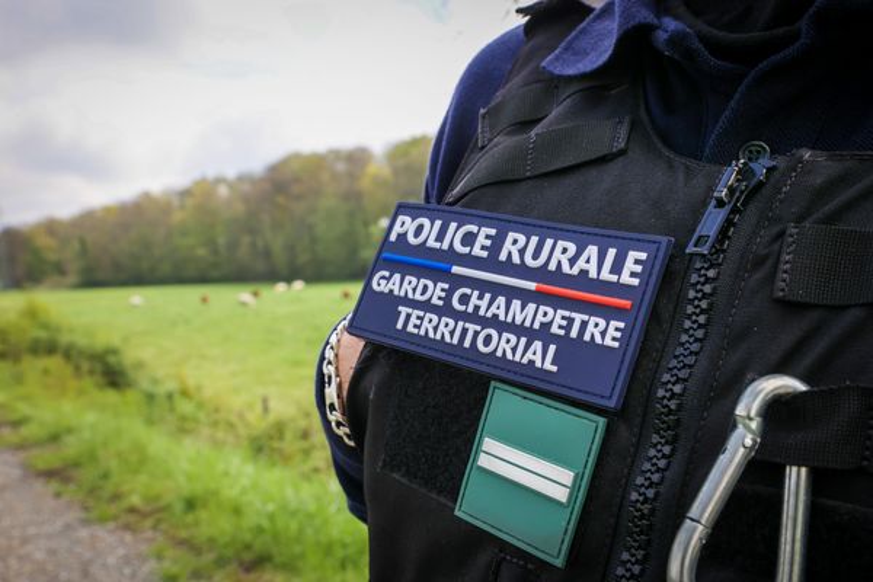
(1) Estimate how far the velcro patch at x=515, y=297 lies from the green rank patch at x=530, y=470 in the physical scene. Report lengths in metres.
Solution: That's roughly 0.072 m.
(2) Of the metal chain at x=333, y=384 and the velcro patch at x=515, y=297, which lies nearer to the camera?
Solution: The velcro patch is closer to the camera.
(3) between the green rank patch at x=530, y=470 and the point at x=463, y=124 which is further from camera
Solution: The point at x=463, y=124, I'd say.
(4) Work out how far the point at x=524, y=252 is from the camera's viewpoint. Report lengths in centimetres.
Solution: Roughly 43.9 cm from the viewpoint.
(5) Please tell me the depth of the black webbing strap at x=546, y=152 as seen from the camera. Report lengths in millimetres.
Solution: It's roughly 456 mm from the lens.
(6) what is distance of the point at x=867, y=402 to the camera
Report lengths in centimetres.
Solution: Its depth is about 34.5 cm.
